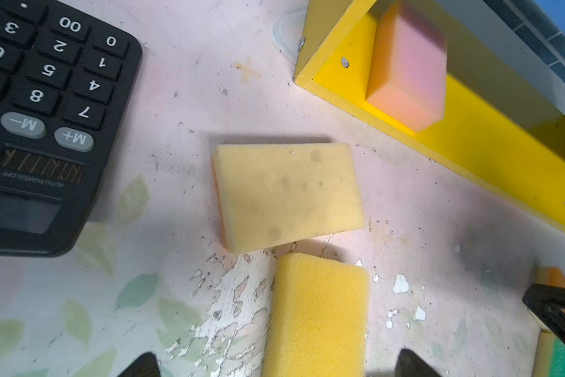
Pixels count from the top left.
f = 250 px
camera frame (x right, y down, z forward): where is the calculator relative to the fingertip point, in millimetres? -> (-129, -104, 36)
